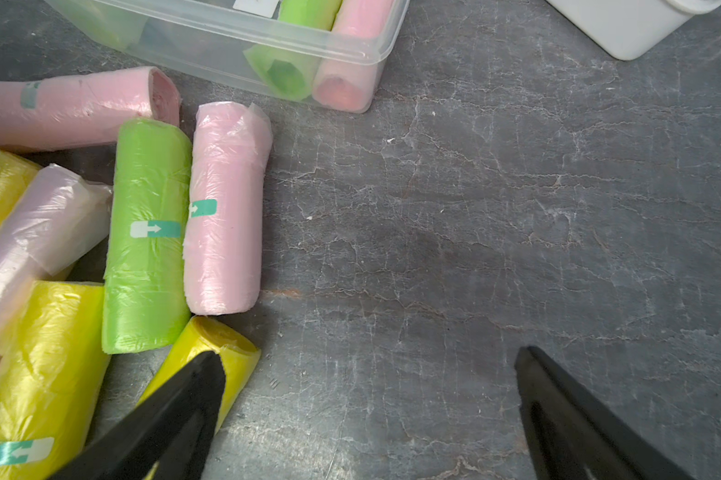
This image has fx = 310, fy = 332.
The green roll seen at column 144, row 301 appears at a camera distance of 193 mm.
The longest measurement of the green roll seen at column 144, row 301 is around 143 mm.
